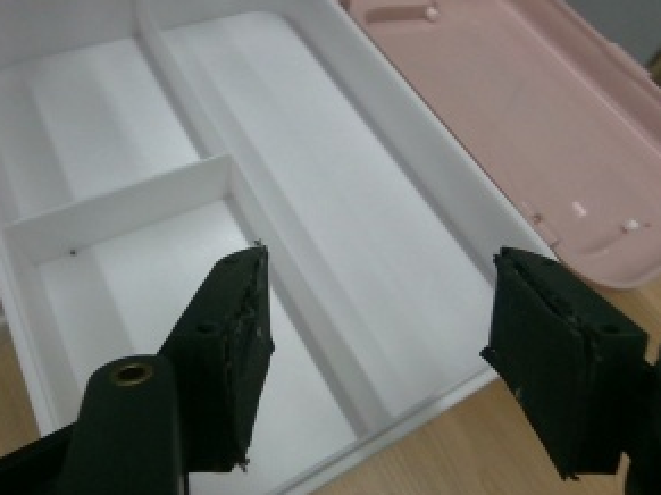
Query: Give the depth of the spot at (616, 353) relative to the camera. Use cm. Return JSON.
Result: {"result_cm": 6.6}
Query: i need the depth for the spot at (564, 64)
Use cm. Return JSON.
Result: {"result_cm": 29.1}
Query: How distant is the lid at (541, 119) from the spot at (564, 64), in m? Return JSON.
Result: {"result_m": 0.051}
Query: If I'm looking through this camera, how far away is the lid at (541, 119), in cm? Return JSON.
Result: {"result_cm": 26.8}
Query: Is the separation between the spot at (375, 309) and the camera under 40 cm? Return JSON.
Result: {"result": true}
